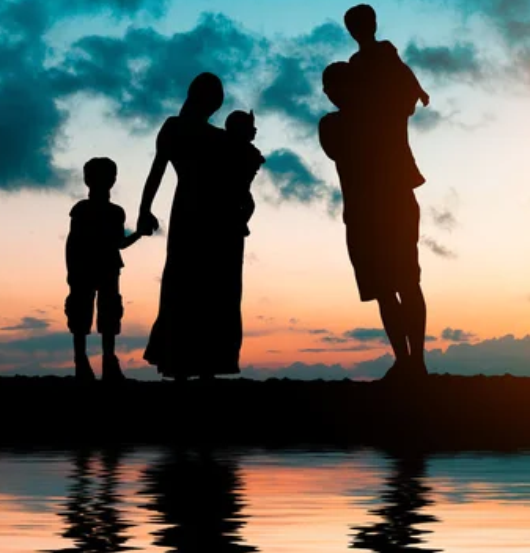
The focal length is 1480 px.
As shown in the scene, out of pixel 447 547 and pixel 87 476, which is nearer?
pixel 447 547

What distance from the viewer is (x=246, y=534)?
19.3 feet

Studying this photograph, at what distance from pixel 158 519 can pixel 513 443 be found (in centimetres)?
564

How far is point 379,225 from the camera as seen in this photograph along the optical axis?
496 inches

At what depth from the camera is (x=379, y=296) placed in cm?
1254

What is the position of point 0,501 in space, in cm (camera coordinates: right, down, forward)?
(-130, 111, 732)

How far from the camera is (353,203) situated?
504 inches

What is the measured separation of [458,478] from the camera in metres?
8.56

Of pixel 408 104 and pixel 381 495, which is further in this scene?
pixel 408 104

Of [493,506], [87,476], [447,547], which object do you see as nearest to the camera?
[447,547]

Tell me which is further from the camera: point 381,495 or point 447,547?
point 381,495

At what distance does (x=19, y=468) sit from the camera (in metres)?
9.32

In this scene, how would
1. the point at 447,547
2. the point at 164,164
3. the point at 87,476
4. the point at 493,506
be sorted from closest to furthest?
the point at 447,547 < the point at 493,506 < the point at 87,476 < the point at 164,164

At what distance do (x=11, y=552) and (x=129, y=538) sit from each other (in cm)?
51

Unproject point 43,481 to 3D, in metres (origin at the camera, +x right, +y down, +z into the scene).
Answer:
(-1.26, 1.16, 8.41)

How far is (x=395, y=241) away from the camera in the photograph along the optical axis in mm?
12528

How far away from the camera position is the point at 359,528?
6079mm

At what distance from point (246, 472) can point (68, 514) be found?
2.32m

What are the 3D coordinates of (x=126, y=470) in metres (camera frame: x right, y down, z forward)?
(-0.84, 1.17, 8.97)

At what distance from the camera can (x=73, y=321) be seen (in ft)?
46.6

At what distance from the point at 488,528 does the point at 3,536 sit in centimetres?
199

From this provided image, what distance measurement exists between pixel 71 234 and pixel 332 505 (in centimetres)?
799

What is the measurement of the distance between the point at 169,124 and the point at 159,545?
24.7ft
